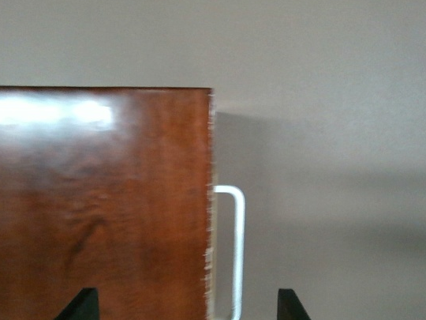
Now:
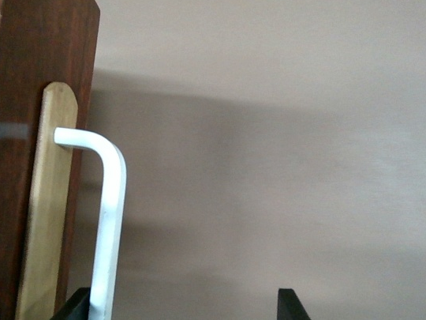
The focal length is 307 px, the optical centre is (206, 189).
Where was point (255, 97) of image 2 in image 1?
[342, 128]
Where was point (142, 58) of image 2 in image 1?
[272, 107]
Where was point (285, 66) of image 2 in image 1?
[361, 107]
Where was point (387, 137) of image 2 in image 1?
[420, 147]
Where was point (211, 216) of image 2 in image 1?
[317, 200]
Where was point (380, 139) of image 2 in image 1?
[415, 149]
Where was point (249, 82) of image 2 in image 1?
[339, 119]
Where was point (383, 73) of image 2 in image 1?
[419, 108]
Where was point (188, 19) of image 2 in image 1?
[300, 79]
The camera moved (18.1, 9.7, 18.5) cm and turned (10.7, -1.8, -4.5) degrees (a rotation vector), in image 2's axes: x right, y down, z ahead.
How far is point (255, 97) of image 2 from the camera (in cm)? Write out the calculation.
Same point in image 1: (342, 128)
Lens distortion: small
Corrected for the turn = (342, 128) rotated by (-10.7, 1.8, 4.5) degrees = (354, 197)
Disparity in y = 197 − 97 = 100 px
Pixels from centre = 197 − 189 = 8 px
Depth = (focal length × move down − pixels from centre × move ahead) / disparity = (307 × 9.7 − 8 × 18.5) / 100 = (2977.9 − 148) / 100 = 2829.9 / 100 = 28.3 cm
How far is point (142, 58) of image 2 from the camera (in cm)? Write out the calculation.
Same point in image 1: (272, 107)
Lens distortion: small
Corrected for the turn = (272, 107) rotated by (-10.7, 1.8, 4.5) degrees = (284, 171)
Disparity in x = 284 − 142 = 142 px
Pixels from centre = 284 − 206 = 78 px
Depth = (focal length × move right − pixels from centre × move ahead) / disparity = (307 × 18.1 − 78 × 18.5) / 142 = (5556.7 − 1443) / 142 = 4113.7 / 142 = 29.0 cm
